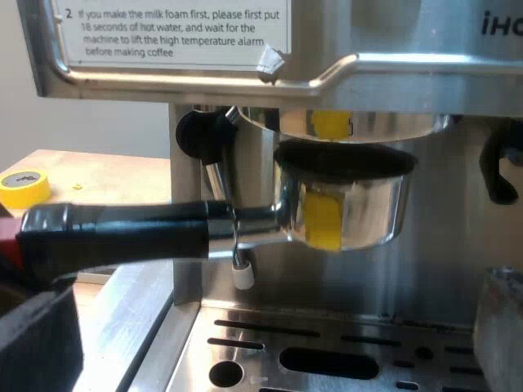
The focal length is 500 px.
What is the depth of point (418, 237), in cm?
29.3
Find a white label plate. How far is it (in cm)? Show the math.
Location: (172, 34)
Opposite edges: (63, 35), (290, 35)
Size in the image = 290 - 63 = 227 px
Physical size ≈ 6.7 cm
Depth = focal length · physical size / size in the image = 500 · 6.7 / 227 = 14.8 cm
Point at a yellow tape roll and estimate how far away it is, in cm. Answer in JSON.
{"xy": [24, 189], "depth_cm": 54.8}
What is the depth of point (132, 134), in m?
0.73
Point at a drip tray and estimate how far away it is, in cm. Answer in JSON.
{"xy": [239, 350], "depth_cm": 29.6}
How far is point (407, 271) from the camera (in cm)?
30.4
